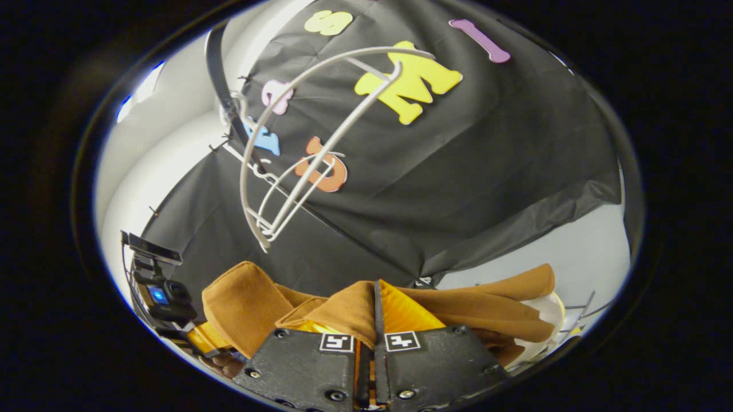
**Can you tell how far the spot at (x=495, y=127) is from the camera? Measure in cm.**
approximately 52.6 cm

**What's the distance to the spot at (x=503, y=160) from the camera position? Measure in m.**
approximately 0.611 m

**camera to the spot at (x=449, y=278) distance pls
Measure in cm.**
approximately 117.8 cm

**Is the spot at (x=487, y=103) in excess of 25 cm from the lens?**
yep

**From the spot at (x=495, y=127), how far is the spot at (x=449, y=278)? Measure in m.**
approximately 1.148 m

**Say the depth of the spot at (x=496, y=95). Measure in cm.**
approximately 42.3 cm

